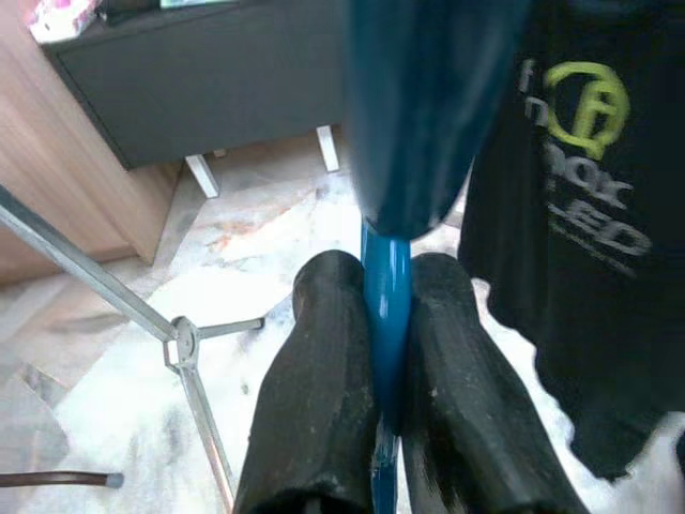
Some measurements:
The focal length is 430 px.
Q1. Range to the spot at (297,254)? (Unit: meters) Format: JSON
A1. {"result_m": 1.123}

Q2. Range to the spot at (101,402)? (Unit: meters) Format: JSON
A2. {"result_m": 0.925}

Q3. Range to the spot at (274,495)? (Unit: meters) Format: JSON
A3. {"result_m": 0.065}

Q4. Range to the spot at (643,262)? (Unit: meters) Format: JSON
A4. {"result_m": 0.361}

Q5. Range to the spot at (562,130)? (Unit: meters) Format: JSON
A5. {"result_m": 0.362}

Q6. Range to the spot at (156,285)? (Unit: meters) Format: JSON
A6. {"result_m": 1.140}

